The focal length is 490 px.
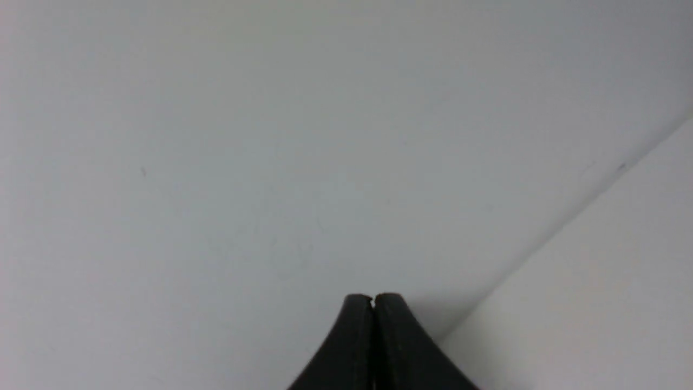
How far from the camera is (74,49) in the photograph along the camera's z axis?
1.703 ft

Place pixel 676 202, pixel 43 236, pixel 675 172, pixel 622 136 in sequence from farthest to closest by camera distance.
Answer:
pixel 43 236, pixel 622 136, pixel 675 172, pixel 676 202

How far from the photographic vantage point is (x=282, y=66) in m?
0.533

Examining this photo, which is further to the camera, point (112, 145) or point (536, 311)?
point (112, 145)

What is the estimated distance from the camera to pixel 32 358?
653 mm

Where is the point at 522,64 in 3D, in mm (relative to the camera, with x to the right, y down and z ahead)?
(179, -150, 532)

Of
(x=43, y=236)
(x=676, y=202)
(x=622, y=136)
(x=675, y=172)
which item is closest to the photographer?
(x=676, y=202)

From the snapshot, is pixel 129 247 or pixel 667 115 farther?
pixel 129 247

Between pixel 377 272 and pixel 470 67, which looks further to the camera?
pixel 377 272

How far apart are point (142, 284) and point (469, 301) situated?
0.407 metres

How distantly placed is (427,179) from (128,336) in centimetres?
43.0

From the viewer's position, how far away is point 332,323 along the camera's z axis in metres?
0.623

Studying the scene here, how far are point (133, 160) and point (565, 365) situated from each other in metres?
0.494

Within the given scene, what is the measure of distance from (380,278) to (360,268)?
0.091 feet

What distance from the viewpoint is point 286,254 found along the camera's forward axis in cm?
60.2

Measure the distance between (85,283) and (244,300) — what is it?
7.83 inches

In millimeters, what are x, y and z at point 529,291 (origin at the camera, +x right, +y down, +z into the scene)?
(188, 96, 537)

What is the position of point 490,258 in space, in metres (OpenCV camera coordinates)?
(0.160, 0.066, 0.591)

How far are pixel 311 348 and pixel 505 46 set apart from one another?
1.406ft

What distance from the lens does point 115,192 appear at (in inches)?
22.80

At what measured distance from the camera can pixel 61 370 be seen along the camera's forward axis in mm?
654

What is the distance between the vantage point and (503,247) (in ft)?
1.925

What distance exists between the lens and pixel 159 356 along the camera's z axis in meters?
0.641
